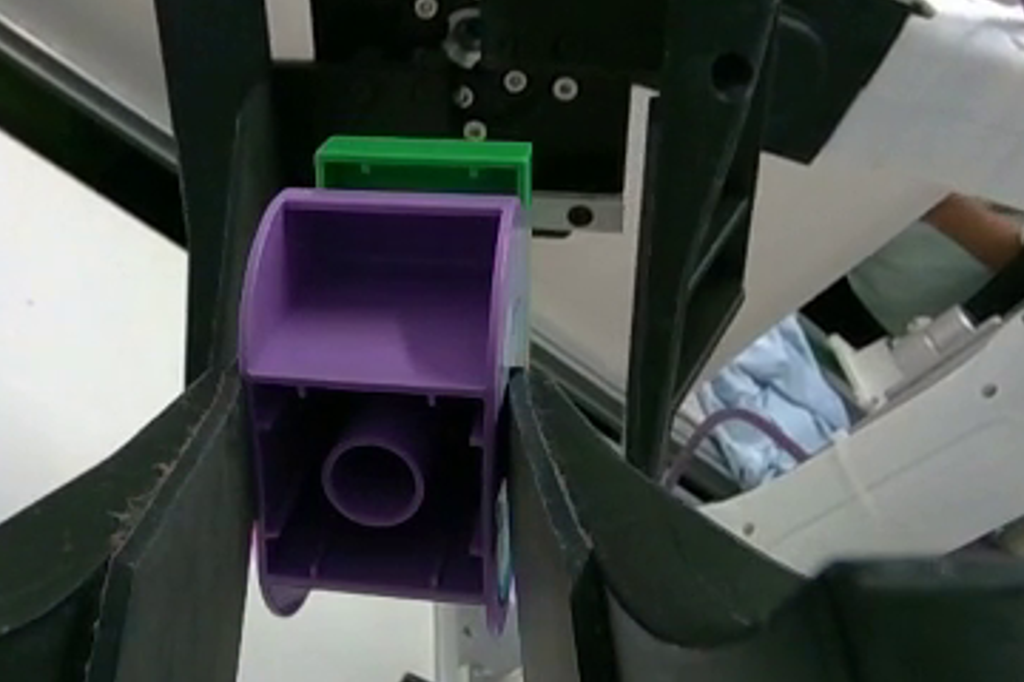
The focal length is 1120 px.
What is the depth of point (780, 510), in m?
0.501
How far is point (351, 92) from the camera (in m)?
0.248
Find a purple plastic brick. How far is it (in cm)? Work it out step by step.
Position in the image: (382, 299)
Endpoints: (369, 591), (390, 194)
Size in the image = √((390 − 369)² + (591 − 194)²) = 398 px
True size ≈ 5.1 cm
Distance from the camera = focal length × true size / size in the image = 1120 × 5.1 / 398 = 14.4 cm
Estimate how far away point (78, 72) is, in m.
0.850
